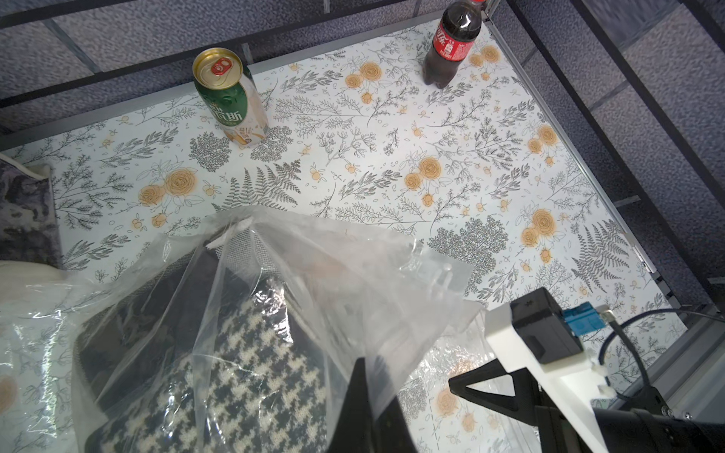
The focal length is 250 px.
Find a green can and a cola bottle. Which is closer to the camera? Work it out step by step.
Green can: at (222, 77), depth ≈ 29.2 cm
Cola bottle: at (459, 27), depth ≈ 37.7 cm
Comparison: 29.2 < 37.7
Closer to the camera: green can
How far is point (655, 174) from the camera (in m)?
0.457
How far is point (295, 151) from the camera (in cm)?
40.8
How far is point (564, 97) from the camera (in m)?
0.543
